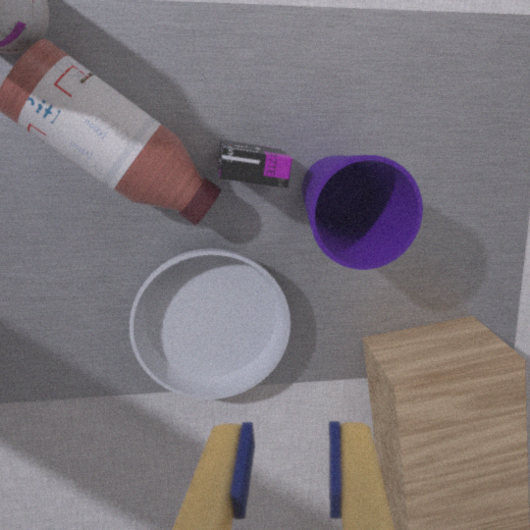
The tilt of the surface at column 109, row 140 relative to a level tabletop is 4°.
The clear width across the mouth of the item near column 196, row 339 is 10.6 centimetres.
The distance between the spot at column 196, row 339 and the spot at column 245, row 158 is 15.3 centimetres.
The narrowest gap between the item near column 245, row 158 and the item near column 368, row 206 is 1.3 centimetres.
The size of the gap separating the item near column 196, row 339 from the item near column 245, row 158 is 5.4 centimetres.
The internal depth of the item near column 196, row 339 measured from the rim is 2.1 centimetres.
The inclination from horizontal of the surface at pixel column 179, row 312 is 0°.
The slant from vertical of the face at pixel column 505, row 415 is 90°.
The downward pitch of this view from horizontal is 73°.
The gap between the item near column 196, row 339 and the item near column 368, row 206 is 4.7 centimetres.
